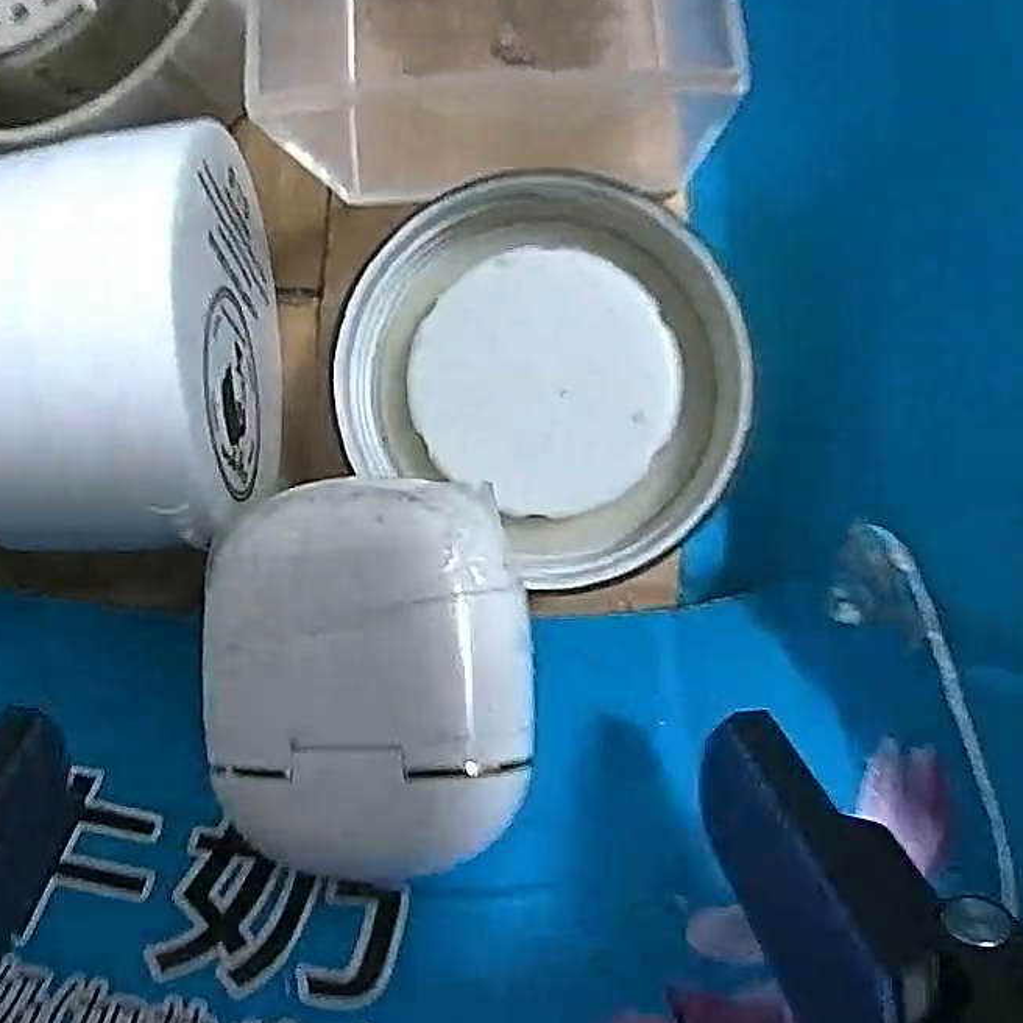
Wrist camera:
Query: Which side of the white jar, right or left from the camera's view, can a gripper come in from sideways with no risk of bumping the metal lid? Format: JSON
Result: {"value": "left"}
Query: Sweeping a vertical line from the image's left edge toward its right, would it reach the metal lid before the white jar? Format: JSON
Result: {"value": "no"}
